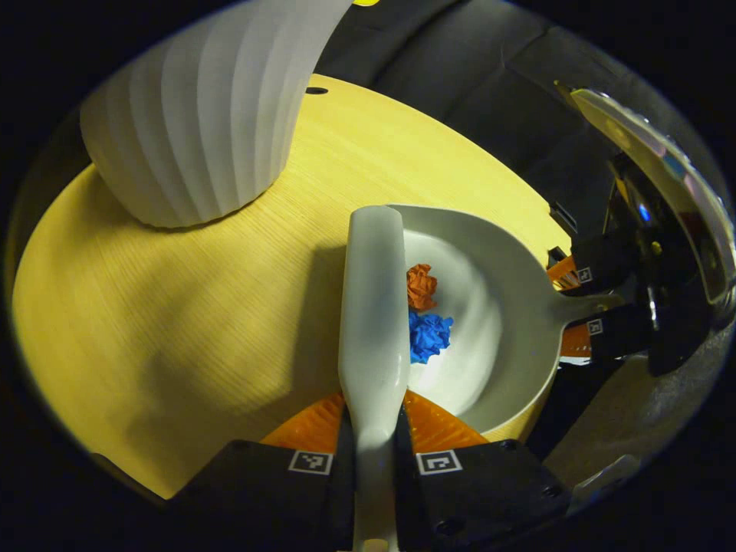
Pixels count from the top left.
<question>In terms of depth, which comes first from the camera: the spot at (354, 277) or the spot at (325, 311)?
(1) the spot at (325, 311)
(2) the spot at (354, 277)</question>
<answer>(2) the spot at (354, 277)</answer>
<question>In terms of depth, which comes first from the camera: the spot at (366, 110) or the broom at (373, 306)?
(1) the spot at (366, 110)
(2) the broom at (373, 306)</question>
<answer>(2) the broom at (373, 306)</answer>
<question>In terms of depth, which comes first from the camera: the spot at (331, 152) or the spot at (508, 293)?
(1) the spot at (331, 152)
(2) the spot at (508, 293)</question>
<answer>(2) the spot at (508, 293)</answer>
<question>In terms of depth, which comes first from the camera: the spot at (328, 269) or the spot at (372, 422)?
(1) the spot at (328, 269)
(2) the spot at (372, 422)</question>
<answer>(2) the spot at (372, 422)</answer>
